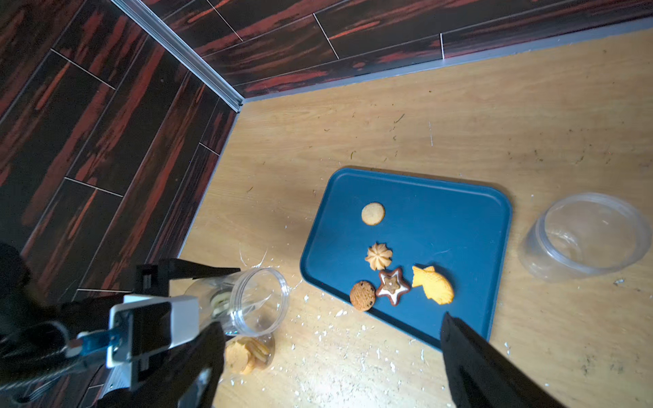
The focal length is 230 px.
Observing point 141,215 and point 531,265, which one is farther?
point 141,215

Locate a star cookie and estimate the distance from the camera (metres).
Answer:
[392, 286], 0.340 metres

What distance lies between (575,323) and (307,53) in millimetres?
641

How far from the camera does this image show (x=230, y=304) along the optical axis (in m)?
0.216

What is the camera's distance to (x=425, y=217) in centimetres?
36.7

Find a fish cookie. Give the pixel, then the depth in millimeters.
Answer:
(433,284), 315 millimeters

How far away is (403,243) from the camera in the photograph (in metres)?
0.369

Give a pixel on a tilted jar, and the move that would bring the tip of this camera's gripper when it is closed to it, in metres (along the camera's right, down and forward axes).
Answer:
(244, 301), offset (-0.083, 0.037, 0.122)

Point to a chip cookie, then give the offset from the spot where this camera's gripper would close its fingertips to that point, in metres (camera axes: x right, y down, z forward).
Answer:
[363,296], offset (0.050, 0.087, 0.262)

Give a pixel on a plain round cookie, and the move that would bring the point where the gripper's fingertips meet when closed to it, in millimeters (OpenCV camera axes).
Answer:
[372, 213], offset (75, -33, 311)

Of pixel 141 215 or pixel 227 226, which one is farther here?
pixel 141 215

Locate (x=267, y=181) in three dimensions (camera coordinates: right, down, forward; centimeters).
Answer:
(-16.2, -5.1, 58.7)

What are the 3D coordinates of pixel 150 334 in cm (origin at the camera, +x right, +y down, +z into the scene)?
(-12.7, 8.6, 16.0)

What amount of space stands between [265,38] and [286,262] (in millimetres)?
495

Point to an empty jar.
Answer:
(583, 237)

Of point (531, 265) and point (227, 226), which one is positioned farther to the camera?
point (227, 226)

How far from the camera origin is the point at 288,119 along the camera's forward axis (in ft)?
2.078

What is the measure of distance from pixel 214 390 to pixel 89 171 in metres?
0.713

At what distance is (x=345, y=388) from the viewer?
34.2 centimetres

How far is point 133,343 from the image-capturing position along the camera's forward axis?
5.96 inches

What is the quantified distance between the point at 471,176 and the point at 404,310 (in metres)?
0.217

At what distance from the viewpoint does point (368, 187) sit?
0.434m

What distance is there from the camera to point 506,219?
31.0 centimetres
